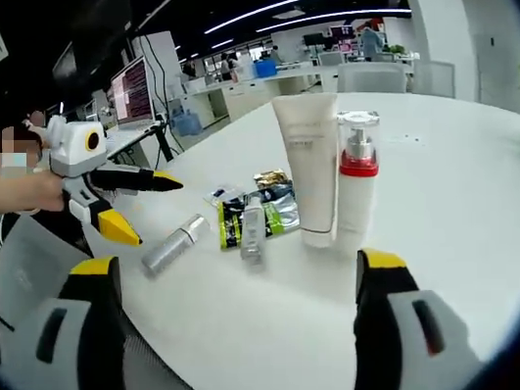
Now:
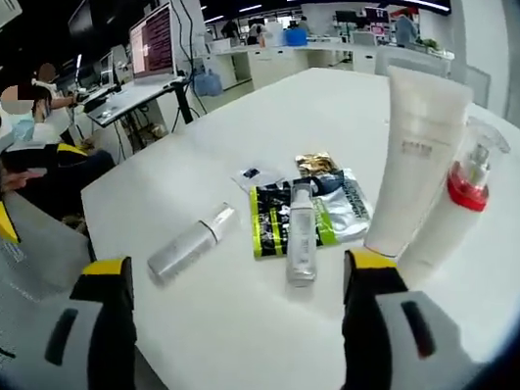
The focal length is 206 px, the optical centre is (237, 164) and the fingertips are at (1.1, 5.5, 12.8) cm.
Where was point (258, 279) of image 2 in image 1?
[224, 264]
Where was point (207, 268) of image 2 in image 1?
[187, 261]
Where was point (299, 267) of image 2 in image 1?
[247, 247]
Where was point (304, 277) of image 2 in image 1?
[251, 254]
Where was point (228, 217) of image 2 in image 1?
[200, 223]
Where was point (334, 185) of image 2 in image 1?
[284, 192]
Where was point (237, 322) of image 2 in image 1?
[210, 296]
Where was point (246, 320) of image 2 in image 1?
[217, 294]
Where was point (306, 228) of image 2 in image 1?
[254, 222]
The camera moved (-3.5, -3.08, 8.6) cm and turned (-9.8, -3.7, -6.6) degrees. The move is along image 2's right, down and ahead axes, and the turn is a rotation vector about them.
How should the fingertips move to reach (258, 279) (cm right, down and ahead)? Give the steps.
Same point in image 1: (224, 264)
Lens distortion: large, but it has little effect on this depth
Without the rotation = (224, 264) rotated by (9.8, 3.7, 6.6) degrees = (229, 222)
Disparity in y = 222 − 279 = -57 px
Pixels from centre = 222 − 164 = 58 px
Depth = (focal length × move down − pixels from centre × move ahead) / disparity = (206 × (-3.08) − 58 × 8.6) / (-57) = (-634.48 − 498.8) / (-57) = -1133.28 / (-57) = 19.9 cm
Right of the camera ≈ 2.2 cm
Down from the camera ≈ 12.7 cm
From the fingertips = (right, down, depth) − fingertips = (2.2, 12.7, 19.9) − (1.1, 5.5, 12.8) = (1.1, 7.2, 7.1) cm
Is that point where the fingertips would close? no
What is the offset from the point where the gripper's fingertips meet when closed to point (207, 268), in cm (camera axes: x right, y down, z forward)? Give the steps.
Same point in image 1: (187, 261)
Lens distortion: large, but it has little effect on this depth
Without the rotation = (187, 261) rotated by (9.8, 3.7, 6.6) degrees = (195, 215)
Disparity in y = 215 − 268 = -53 px
Pixels from centre = 215 − 164 = 51 px
Depth = (focal length × move down − pixels from centre × move ahead) / disparity = (206 × (-3.08) − 51 × 8.6) / (-53) = (-634.48 − 438.6) / (-53) = -1073.08 / (-53) = 20.2 cm
Right of the camera ≈ -3.3 cm
Down from the camera ≈ 11.3 cm
From the fingertips = (right, down, depth) − fingertips = (-3.3, 11.3, 20.2) − (1.1, 5.5, 12.8) = (-4.4, 5.8, 7.4) cm
Is that point where the fingertips would close? no
